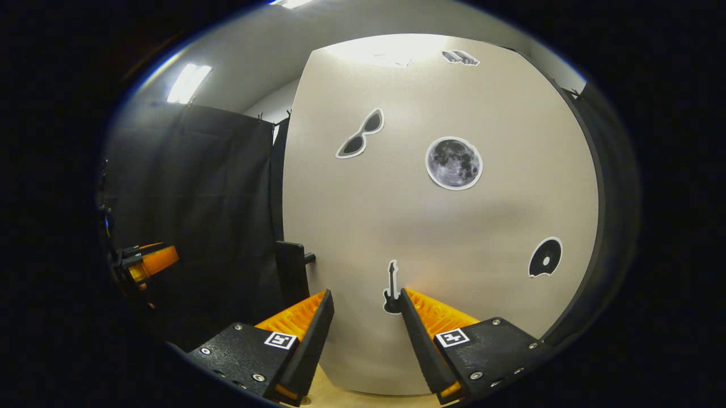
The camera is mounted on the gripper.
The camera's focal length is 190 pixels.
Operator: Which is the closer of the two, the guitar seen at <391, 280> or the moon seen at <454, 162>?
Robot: The moon
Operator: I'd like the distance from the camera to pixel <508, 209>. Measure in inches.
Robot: ~3.3 in
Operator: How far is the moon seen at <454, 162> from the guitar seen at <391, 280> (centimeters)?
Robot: ~10.2 cm
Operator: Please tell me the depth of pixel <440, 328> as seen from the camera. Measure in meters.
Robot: ~0.068 m
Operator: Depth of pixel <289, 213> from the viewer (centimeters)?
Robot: ~17.9 cm
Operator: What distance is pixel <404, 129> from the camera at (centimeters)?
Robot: ~11.9 cm
